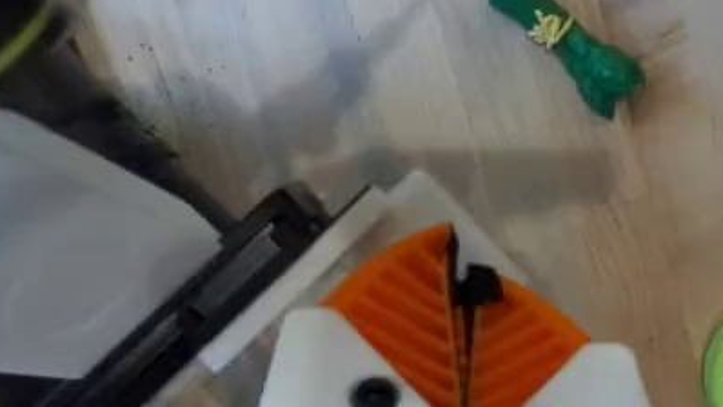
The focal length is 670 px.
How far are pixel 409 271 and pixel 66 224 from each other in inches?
3.17

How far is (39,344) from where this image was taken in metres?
0.17

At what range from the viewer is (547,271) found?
382 millimetres

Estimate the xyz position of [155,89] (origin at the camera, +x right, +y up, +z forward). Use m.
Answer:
(-0.114, 0.064, 0.396)

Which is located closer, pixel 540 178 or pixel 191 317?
pixel 191 317

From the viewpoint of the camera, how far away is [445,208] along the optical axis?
0.22 meters

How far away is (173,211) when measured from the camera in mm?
182

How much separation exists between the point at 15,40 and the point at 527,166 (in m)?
0.31

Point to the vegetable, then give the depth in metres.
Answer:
(564, 37), 0.354 metres

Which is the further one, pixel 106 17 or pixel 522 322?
pixel 106 17

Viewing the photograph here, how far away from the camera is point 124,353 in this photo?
0.649 feet

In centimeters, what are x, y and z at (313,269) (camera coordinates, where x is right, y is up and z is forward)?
(-1.4, -2.0, 19.9)

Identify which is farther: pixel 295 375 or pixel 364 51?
pixel 364 51

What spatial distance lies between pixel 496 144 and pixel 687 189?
11.7 cm

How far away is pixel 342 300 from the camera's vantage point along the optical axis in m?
0.17

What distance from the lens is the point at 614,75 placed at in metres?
0.34

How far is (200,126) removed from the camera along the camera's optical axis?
1.296 ft

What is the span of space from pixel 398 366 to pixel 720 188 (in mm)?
303
